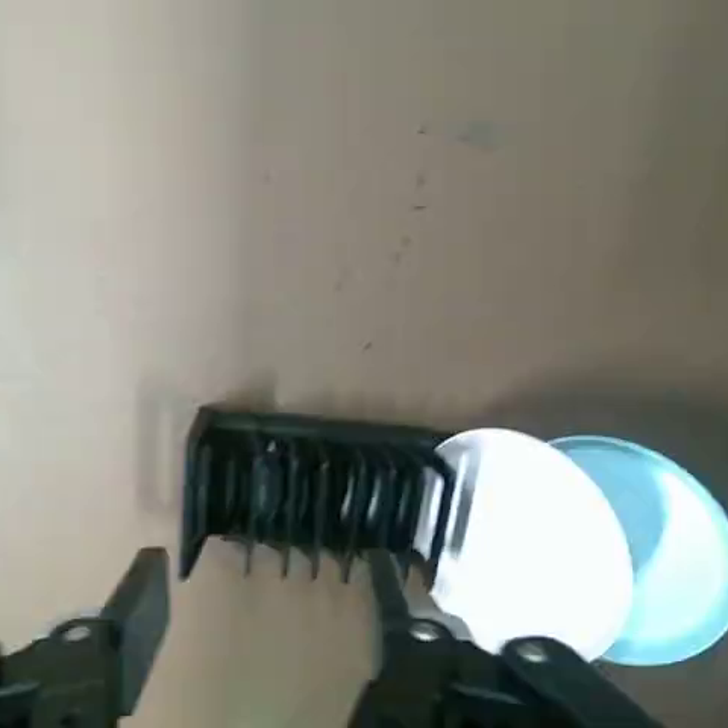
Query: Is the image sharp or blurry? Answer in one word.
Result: Blurry
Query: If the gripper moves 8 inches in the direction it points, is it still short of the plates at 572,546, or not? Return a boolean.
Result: True
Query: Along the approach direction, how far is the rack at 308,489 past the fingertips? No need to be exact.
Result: 13 inches
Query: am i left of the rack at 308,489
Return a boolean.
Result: True
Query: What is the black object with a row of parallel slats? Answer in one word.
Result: Rack
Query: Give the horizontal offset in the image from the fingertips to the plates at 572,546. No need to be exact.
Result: Right: 8 inches
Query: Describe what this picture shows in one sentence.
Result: A robot gripper is over a light brown surface holding a black slatted rack, with a white plate and a light blue plate beside it.
